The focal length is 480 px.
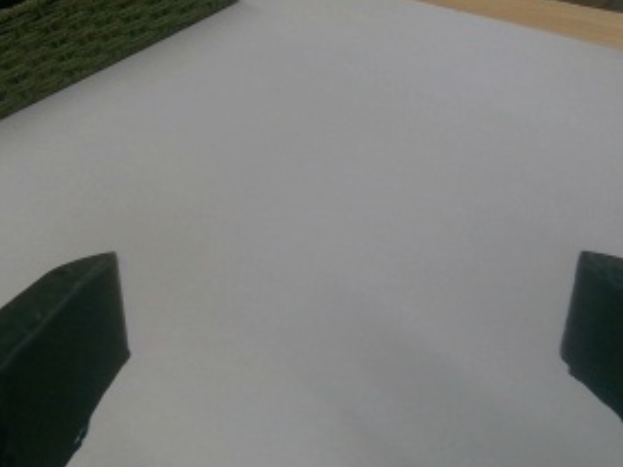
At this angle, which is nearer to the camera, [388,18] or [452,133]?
[452,133]

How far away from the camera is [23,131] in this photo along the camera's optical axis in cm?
38.1

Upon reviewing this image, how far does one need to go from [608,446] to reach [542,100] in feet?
0.726

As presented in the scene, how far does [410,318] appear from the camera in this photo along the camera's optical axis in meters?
0.219

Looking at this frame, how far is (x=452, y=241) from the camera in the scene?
24.7cm

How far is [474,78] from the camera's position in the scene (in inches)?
13.59

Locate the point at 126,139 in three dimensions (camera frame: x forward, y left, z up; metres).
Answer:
(0.350, 0.137, 0.070)

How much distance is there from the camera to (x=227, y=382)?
0.208m

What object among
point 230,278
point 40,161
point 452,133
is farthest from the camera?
point 40,161

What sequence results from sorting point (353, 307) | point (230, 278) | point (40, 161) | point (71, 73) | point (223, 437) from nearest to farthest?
point (223, 437) → point (353, 307) → point (230, 278) → point (40, 161) → point (71, 73)

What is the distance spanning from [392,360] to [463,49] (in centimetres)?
27.2

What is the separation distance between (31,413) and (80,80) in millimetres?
434

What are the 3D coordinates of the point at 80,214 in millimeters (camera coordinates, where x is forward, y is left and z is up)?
(299, 148, 12)

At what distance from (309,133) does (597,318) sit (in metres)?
0.260

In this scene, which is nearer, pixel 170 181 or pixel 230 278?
pixel 230 278

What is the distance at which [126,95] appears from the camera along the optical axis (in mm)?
398

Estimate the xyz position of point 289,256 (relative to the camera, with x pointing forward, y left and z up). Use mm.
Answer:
(253, 12, -12)

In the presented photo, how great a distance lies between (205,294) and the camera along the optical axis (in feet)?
0.796

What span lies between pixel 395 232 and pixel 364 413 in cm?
9.9

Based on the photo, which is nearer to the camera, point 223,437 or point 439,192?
point 223,437

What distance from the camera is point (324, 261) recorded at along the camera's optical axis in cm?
24.8

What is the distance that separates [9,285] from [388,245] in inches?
8.40

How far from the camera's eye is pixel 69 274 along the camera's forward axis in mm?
78
